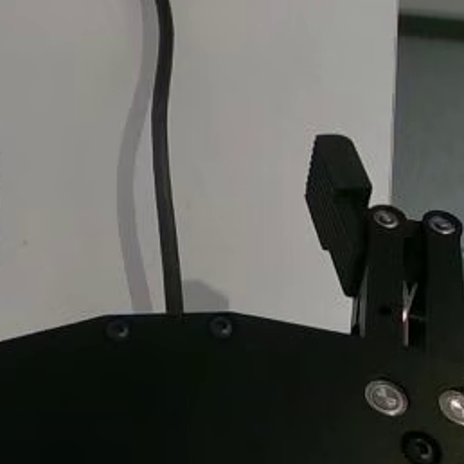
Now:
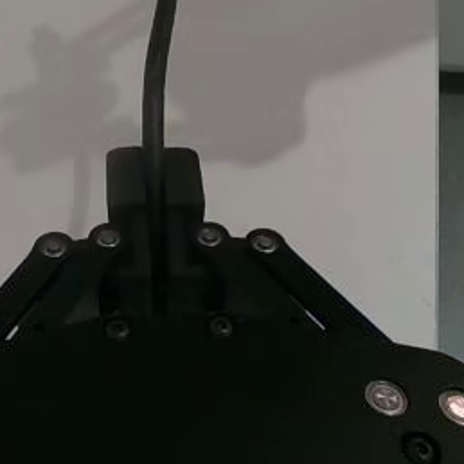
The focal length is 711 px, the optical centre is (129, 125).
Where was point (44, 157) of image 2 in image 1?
out of view
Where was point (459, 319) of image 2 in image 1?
hidden
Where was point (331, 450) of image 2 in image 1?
on the gripper
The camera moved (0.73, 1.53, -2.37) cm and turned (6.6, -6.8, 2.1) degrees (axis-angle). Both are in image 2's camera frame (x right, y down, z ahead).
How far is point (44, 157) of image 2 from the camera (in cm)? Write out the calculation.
In image 1: out of view, so can't triangulate
Depth ≈ 28.5 cm
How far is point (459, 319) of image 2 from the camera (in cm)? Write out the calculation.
In image 1: hidden, so can't triangulate
Depth ≈ 107.7 cm
